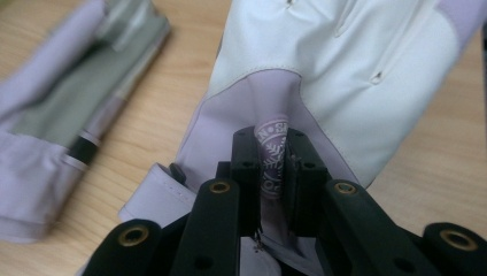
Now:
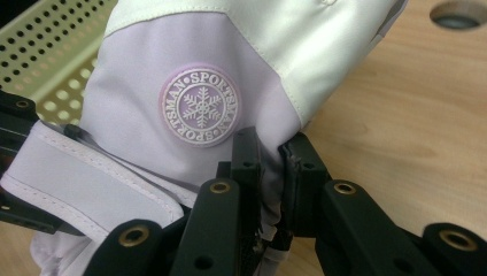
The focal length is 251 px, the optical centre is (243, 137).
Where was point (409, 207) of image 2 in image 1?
[184, 105]
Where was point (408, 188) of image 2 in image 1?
[186, 92]
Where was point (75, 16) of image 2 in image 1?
out of view
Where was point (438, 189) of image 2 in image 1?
[206, 89]
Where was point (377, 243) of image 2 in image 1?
on the gripper
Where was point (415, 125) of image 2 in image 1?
[199, 47]
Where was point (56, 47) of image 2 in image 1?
out of view
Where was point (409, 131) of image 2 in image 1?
[194, 51]
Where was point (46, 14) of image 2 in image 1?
out of view
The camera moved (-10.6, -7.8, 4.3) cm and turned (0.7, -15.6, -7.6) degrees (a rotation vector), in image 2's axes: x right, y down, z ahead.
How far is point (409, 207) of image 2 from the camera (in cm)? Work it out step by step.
In image 1: (184, 105)
Lens distortion: small
Without the rotation = (184, 105) rotated by (-0.7, 15.6, 7.6) degrees = (258, 106)
Disparity in x = 258 - 409 = -151 px
Pixels from centre = 258 - 243 = 15 px
Depth = (focal length × move right - pixels from centre × move ahead) / disparity = (251 × (-10.6) - 15 × 4.3) / (-151) = (-2660.6 - 64.5) / (-151) = -2725.1 / (-151) = 18.0 cm
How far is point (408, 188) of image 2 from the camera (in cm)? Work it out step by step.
In image 1: (186, 92)
Lens distortion: small
Without the rotation = (186, 92) rotated by (-0.7, 15.6, 7.6) degrees = (261, 94)
Disparity in x = 261 - 408 = -147 px
Pixels from centre = 261 - 243 = 18 px
Depth = (focal length × move right - pixels from centre × move ahead) / disparity = (251 × (-10.6) - 18 × 4.3) / (-147) = (-2660.6 - 77.4) / (-147) = -2738 / (-147) = 18.6 cm
